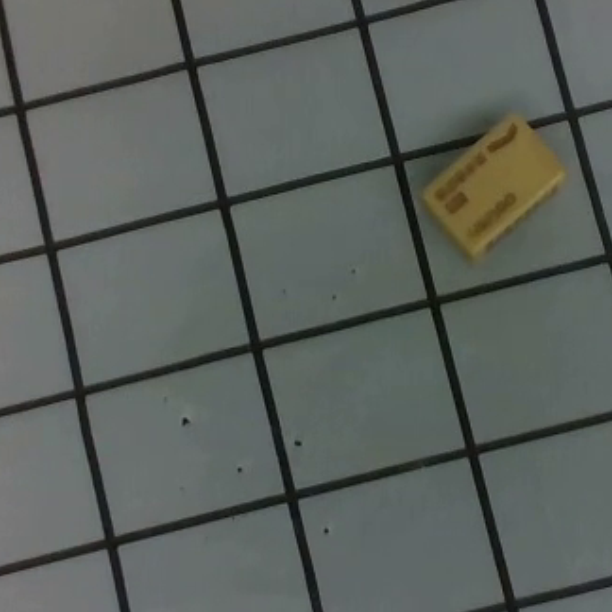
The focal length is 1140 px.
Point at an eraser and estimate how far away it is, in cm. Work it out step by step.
Position in the image: (510, 170)
Edges: (445, 228), (543, 142)
Size in the image = sqrt((543 - 445)**2 + (228 - 142)**2) = 130 px
True size ~ 3.6 cm
Distance = focal length * true size / size in the image = 1140 * 3.6 / 130 = 31.6 cm
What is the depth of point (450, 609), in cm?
30.7
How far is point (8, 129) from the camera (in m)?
0.335
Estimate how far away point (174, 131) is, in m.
0.332
